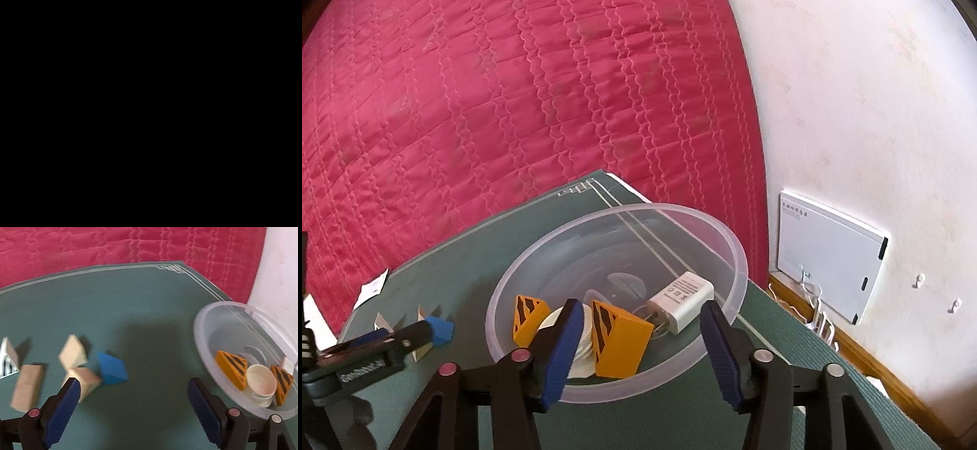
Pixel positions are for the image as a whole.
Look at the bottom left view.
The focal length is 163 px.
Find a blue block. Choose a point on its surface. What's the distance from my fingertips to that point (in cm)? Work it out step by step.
Where the fingertips would meet: pixel (134, 377), depth: about 13.1 cm
Blue block: pixel (112, 368), depth: about 17.5 cm
Ahead = object depth - fingertip depth = 17.5 - 13.1 = 4.4 cm
Right of the fingertips: about -2.5 cm
Down from the fingertips: about 0.2 cm
Total distance = sqrt(ahead^2 + right^2 + down^2) = sqrt(4.4^2 + (-2.5)^2 + 0.2^2) = 5.1 cm
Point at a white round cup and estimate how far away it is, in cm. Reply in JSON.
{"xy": [260, 384], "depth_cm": 14.5}
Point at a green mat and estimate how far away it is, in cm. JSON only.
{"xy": [147, 307], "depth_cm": 29.1}
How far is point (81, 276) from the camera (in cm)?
38.6
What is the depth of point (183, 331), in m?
0.248
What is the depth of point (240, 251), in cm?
52.3
